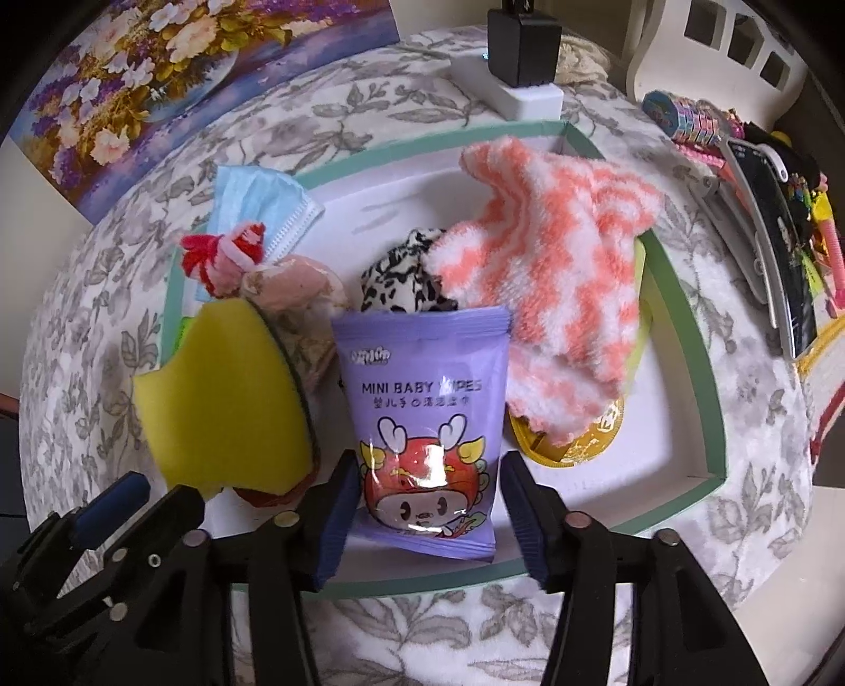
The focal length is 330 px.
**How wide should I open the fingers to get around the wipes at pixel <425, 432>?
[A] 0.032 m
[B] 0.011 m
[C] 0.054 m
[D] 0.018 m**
[C] 0.054 m

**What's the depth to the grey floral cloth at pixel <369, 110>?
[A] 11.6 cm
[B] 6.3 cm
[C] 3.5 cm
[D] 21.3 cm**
[D] 21.3 cm

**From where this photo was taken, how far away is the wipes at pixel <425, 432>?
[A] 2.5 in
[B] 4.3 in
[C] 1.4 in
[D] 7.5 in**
[B] 4.3 in

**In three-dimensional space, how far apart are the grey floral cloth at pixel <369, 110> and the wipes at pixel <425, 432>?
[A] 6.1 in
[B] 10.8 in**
[B] 10.8 in

